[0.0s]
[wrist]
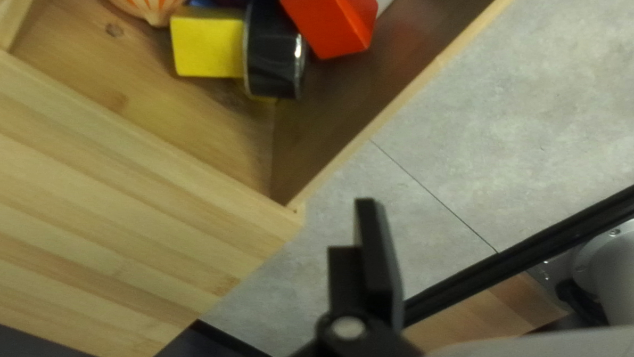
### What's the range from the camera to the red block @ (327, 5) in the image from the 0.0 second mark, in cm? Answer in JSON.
{"result_cm": 27.1}

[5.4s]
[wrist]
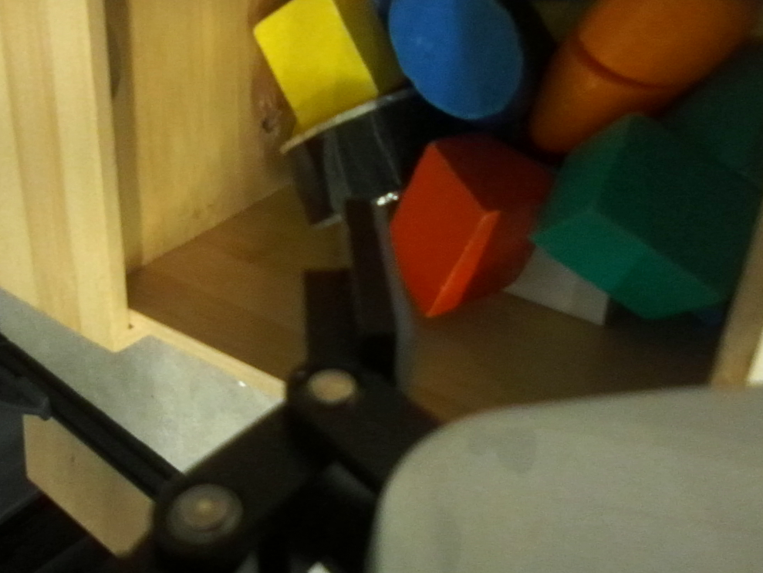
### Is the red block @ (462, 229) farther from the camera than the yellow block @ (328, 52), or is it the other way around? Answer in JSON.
{"result": "yellow block"}

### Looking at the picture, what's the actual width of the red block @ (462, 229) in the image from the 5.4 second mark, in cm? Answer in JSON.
{"result_cm": 4.1}

